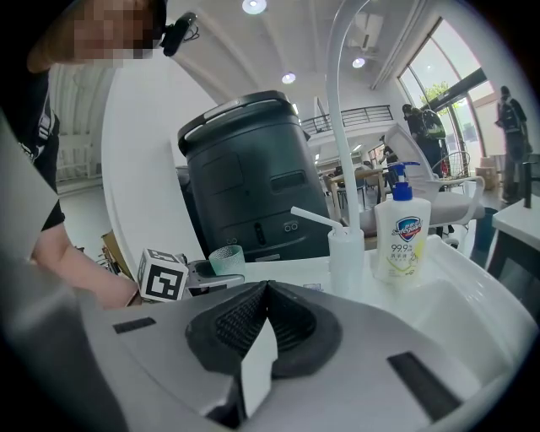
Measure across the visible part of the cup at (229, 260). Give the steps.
True size ≈ 7.5 cm
Edge pixels: (209, 260), (244, 260)
Apparent size = 244 − 209 = 35 px
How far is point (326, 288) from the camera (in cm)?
21.8
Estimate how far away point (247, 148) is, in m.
0.411
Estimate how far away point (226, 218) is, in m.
0.467
